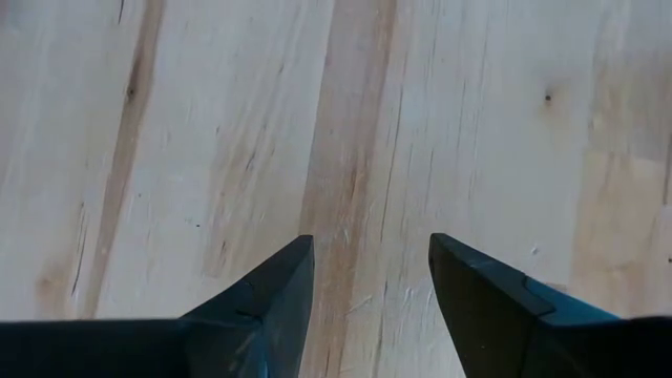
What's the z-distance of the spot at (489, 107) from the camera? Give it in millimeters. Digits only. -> 163
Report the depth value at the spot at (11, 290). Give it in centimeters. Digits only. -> 14.7
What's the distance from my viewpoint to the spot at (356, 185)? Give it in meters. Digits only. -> 0.158
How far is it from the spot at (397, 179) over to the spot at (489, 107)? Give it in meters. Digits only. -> 0.057
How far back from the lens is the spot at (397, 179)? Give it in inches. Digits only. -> 6.3
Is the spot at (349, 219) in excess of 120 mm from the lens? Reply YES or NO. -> YES
